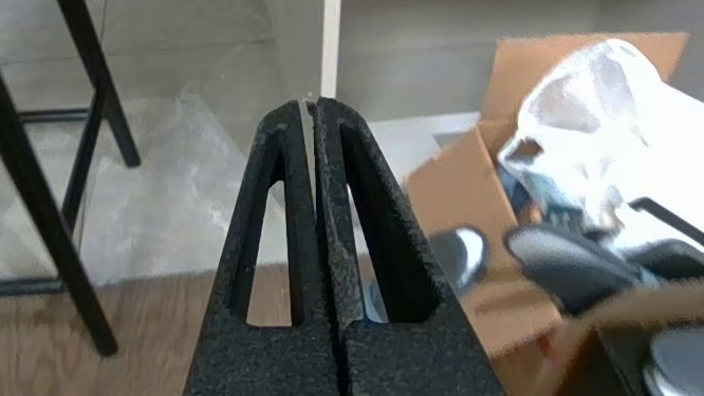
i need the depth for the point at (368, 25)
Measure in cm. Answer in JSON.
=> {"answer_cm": 117.2}
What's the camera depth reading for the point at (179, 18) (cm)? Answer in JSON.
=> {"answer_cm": 144.0}
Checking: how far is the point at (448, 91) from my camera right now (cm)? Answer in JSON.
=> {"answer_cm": 113.5}
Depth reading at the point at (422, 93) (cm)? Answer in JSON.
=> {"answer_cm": 112.8}
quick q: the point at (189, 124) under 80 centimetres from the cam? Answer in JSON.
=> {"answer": false}
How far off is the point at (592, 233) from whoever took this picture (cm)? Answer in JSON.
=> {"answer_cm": 79.6}
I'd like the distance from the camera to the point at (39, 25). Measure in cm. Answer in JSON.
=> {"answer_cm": 140.3}
